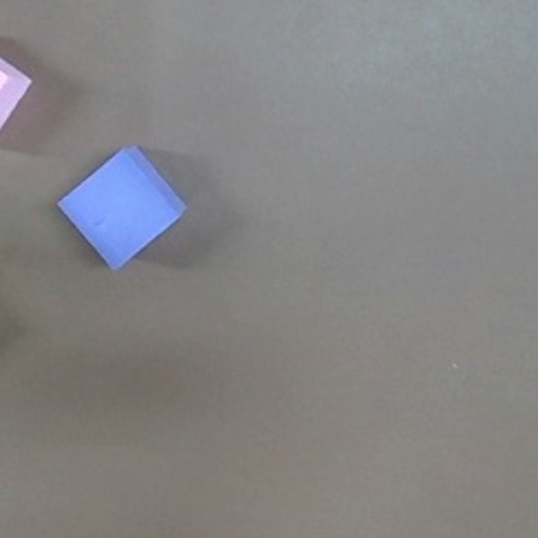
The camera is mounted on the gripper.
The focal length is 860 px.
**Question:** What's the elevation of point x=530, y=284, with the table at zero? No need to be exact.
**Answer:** Its height is 0 cm.

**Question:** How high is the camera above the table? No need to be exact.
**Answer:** It's 63 cm up.

